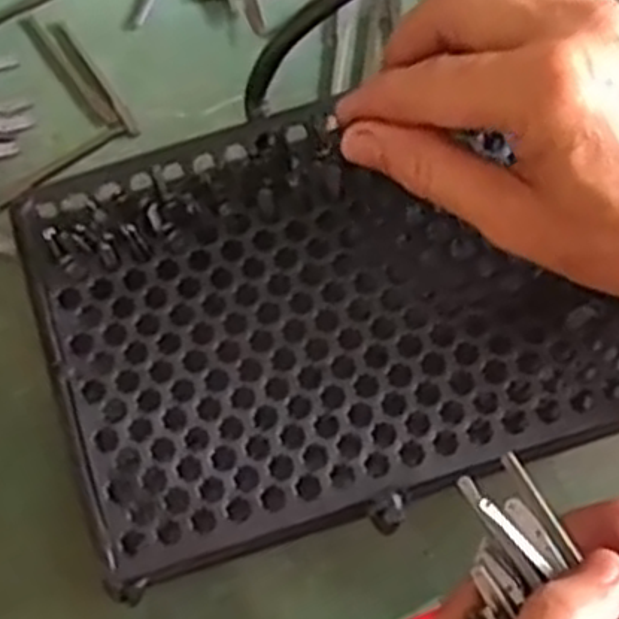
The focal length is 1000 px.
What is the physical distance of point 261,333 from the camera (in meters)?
0.340

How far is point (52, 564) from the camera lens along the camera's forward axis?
1.274ft

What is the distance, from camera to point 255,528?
12.53 inches

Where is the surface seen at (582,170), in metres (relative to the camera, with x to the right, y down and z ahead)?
(0.071, -0.036, 0.264)

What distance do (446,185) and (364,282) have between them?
60mm

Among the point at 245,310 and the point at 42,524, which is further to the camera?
the point at 42,524

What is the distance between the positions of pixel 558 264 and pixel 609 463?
0.130 m

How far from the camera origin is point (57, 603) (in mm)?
382

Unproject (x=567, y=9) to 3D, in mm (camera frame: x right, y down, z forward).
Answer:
(69, -80, 273)

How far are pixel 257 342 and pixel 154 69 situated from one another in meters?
0.167

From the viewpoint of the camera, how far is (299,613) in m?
0.375

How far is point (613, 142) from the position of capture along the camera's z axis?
26.2 cm

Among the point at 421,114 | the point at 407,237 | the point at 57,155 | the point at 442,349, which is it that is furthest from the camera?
the point at 57,155

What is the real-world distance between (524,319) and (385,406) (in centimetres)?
5.5

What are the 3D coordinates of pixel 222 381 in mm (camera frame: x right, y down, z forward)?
(-29, 24, 334)

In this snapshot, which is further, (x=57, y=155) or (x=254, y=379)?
(x=57, y=155)

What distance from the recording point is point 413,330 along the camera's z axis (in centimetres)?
33.7

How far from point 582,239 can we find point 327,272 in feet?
0.320

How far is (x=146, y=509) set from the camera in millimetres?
320

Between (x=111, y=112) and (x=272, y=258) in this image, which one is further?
(x=111, y=112)

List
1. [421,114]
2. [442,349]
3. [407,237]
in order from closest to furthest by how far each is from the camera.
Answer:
[421,114], [442,349], [407,237]

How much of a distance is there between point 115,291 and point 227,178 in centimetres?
5.7

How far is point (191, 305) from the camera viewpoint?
1.130 ft
